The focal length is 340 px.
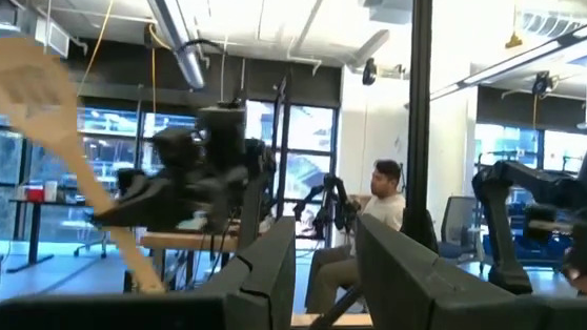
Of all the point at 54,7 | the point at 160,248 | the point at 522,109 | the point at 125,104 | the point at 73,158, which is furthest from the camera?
the point at 522,109

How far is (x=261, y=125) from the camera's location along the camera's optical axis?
15.289 ft

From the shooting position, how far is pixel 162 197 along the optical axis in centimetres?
38.2

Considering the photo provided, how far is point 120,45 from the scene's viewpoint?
4.534 meters

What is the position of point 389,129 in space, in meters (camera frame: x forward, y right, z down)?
(4.809, 1.361, -0.497)

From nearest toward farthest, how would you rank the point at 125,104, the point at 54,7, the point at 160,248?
the point at 160,248
the point at 54,7
the point at 125,104

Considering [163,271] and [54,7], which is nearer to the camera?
[163,271]

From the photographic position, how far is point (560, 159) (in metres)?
4.905

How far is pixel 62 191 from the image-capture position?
359.9 cm

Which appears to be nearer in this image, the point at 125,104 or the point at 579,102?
the point at 125,104

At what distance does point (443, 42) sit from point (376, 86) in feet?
3.871

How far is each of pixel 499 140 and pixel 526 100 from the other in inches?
29.77

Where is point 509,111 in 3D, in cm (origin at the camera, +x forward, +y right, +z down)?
(493.3, 317.2, -77.9)

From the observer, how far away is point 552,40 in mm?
2908

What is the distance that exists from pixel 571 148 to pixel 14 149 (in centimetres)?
758.7

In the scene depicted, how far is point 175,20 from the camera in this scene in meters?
2.911

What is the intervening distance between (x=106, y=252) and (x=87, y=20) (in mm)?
2817

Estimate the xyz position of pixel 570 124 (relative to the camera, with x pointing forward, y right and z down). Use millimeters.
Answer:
(4962, 4116, -601)

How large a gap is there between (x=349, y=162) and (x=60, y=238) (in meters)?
3.798

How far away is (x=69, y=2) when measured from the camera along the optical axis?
3.763m

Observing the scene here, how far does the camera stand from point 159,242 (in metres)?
1.821

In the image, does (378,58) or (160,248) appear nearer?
(160,248)

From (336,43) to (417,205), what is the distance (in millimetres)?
3983
